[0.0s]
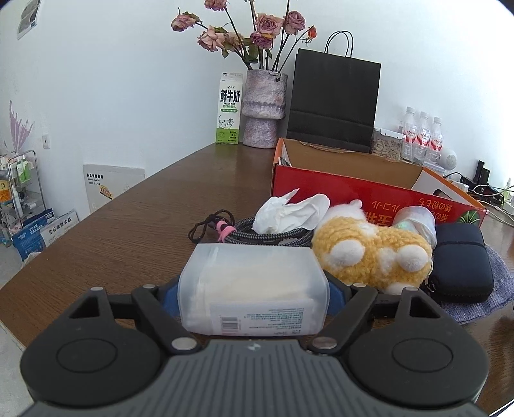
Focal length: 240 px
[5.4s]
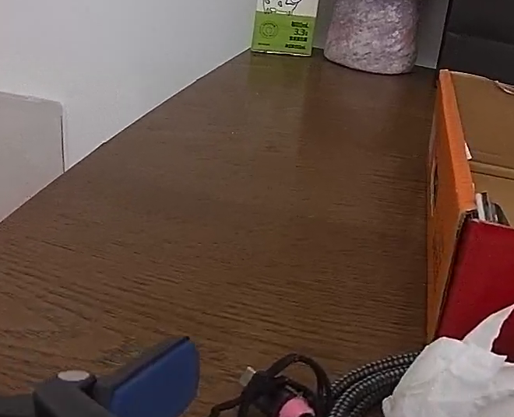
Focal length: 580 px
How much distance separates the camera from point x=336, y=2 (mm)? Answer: I'd say 639 millimetres.
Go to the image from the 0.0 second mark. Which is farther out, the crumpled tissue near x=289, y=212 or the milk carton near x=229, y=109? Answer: That would be the milk carton.
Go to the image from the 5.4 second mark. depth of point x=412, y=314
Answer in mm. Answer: Its depth is about 254 millimetres.
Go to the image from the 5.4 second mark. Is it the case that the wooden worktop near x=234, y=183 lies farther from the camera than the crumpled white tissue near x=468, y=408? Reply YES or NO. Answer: YES
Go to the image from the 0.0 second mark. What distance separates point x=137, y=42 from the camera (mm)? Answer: It's roughly 696 millimetres from the lens.
